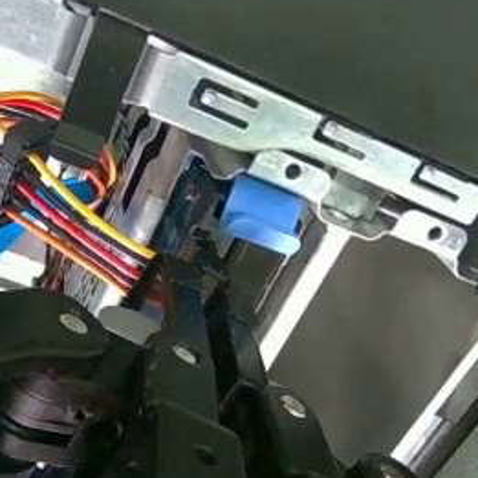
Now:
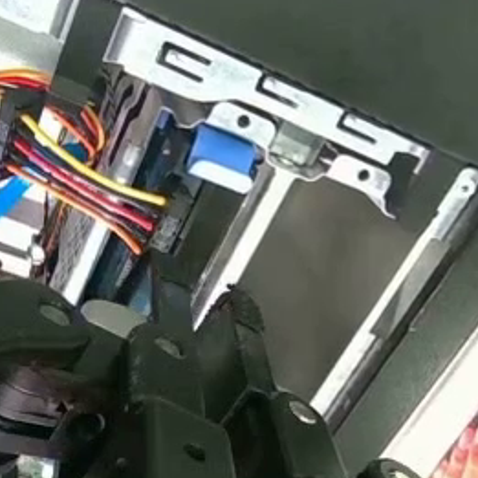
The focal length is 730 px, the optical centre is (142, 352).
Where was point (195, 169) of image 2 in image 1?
[229, 227]
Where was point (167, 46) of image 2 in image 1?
[204, 85]
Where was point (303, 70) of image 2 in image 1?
[372, 114]
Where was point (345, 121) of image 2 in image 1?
[421, 175]
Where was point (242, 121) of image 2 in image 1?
[291, 171]
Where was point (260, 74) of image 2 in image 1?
[320, 118]
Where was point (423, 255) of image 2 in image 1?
out of view
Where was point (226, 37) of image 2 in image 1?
[278, 74]
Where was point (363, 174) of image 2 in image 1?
[434, 232]
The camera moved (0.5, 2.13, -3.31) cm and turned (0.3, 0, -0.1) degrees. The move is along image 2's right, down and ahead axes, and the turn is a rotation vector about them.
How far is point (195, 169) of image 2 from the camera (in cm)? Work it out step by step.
In image 1: (229, 227)
Lens distortion: small
Without the rotation = (229, 227) rotated by (-0.3, 0, 0.1) degrees = (229, 231)
Parallax in y = 231 - 169 = 62 px
Pixels from centre = 231 - 352 = -121 px
Depth = (focal length * move down - pixels from centre * move ahead) / parallax = (730 * 2.13 - (-121) * (-3.31)) / 62 = (1554.9 - 400.51) / 62 = 1154.39 / 62 = 18.6 cm
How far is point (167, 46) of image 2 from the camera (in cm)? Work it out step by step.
In image 1: (204, 85)
Lens distortion: small
Without the rotation = (204, 85) rotated by (-0.3, 0, 0.1) degrees = (204, 89)
Parallax in y = 89 - 46 = 43 px
Pixels from centre = 89 - 352 = -263 px
Depth = (focal length * move down - pixels from centre * move ahead) / parallax = (730 * 2.13 - (-263) * (-3.31)) / 43 = (1554.9 - 870.53) / 43 = 684.37 / 43 = 15.9 cm
